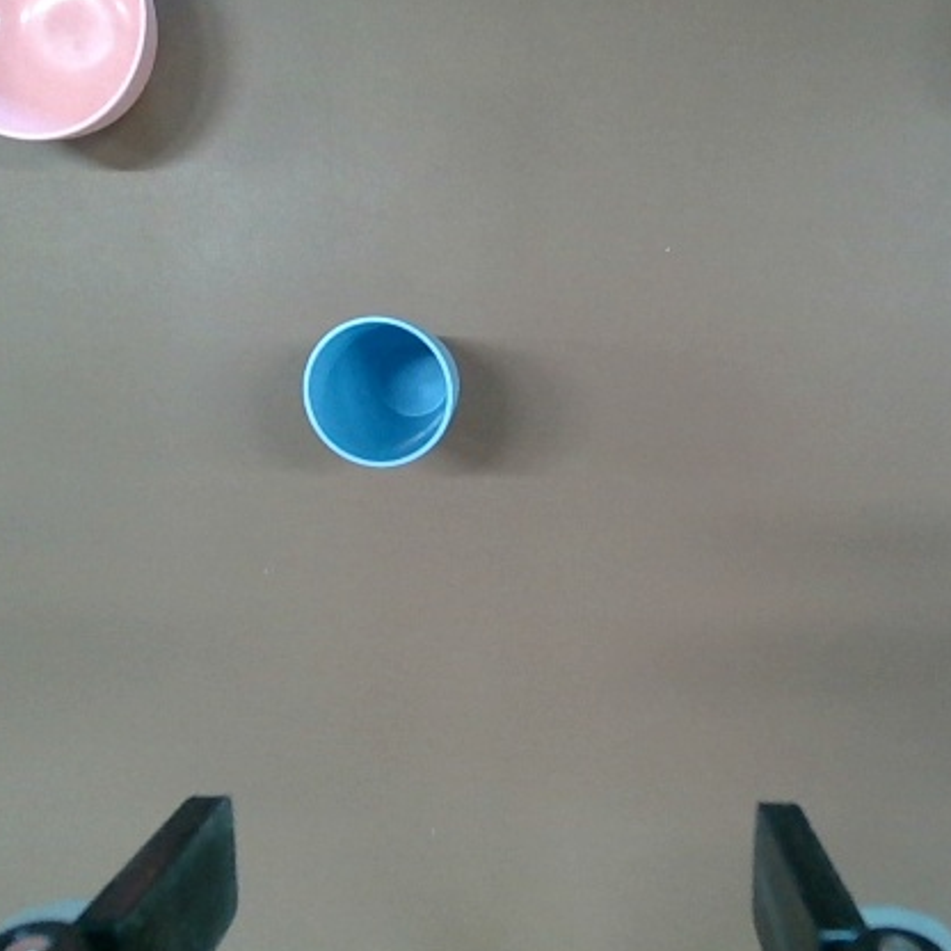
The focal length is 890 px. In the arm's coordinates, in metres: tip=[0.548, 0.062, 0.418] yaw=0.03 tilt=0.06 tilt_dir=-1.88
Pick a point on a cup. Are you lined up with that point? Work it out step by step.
Cup: at (380, 389)
Where the gripper would land: (552, 479)
Gap right in the picture: about -0.109 m
Gap up in the picture: about 0.059 m
Picture right, in the arm's axes = (cos(yaw), sin(yaw)) = (cos(0.03), sin(0.03)) = (1.000, 0.030)
Picture up, in the arm's axes = (-sin(yaw), cos(yaw)) = (-0.030, 1.000)
Move = gap right * picture right + gap up * picture up = -0.109 * (1.000, 0.030) + 0.059 * (-0.030, 1.000) = (-0.111, 0.056) m
New position = tip + move = (0.548, 0.062) + (-0.111, 0.056) = (0.437, 0.118) m
Length of the move = sqrt((-0.111)^2 + 0.056^2) = 0.124 m
Lined up (within 0.02 m)? 0.124 >= 0.02, so no
